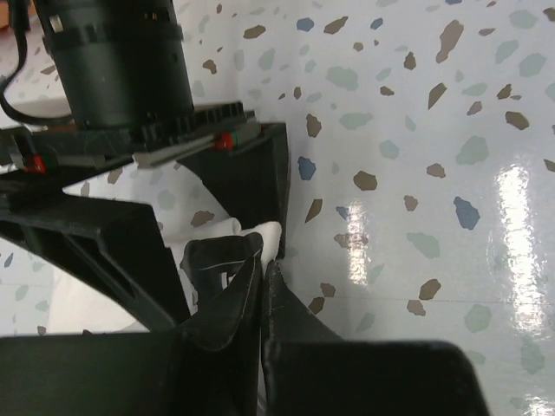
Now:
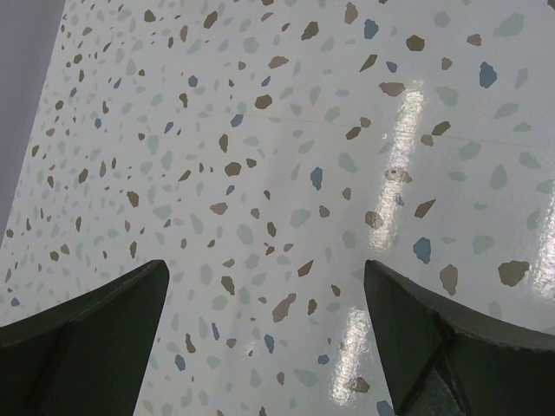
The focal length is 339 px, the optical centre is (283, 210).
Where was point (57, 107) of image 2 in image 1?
out of view
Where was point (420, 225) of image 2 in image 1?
out of view
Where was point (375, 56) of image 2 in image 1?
[320, 201]
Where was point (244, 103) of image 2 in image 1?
hidden
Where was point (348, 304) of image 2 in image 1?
out of view
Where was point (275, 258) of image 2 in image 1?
out of view
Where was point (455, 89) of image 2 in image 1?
[432, 235]
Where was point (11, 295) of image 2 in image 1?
out of view
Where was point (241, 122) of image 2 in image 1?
hidden
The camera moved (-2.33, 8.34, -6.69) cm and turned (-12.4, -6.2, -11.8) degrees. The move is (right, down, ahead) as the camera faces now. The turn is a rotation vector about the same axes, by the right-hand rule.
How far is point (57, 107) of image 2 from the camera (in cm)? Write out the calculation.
Match in image 1: out of view, so can't triangulate
Depth ~ 48.0 cm
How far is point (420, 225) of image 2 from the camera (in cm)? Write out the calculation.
Match in image 1: out of view, so can't triangulate
Depth ~ 25.0 cm
